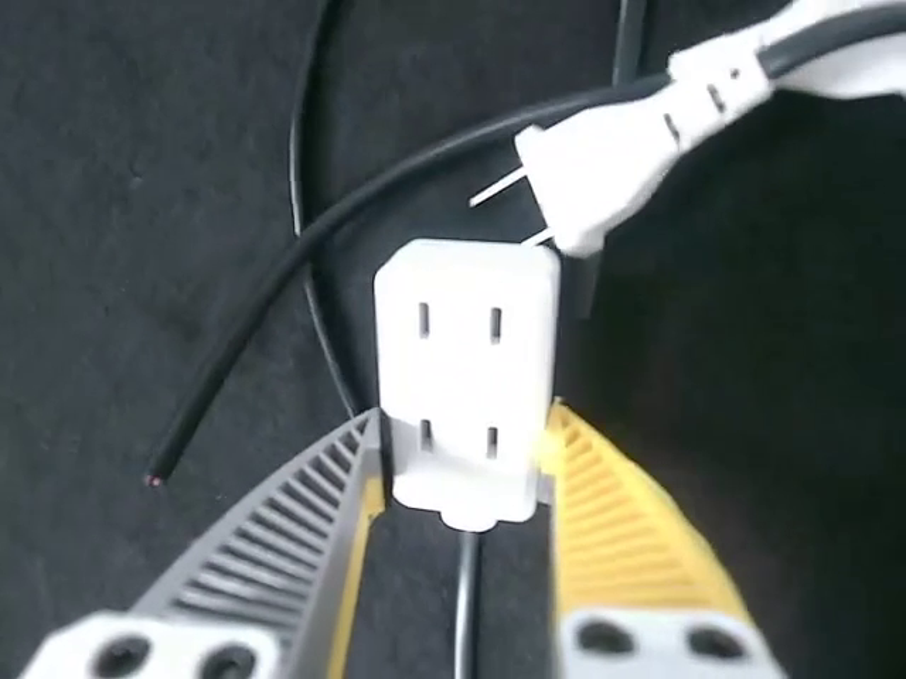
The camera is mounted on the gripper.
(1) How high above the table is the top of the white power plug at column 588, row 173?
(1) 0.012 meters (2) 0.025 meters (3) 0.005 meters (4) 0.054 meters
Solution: (2) 0.025 meters
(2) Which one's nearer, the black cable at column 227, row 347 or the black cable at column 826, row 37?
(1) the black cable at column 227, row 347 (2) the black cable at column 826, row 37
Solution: (2) the black cable at column 826, row 37
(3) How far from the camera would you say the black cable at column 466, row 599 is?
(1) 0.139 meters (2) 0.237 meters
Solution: (1) 0.139 meters
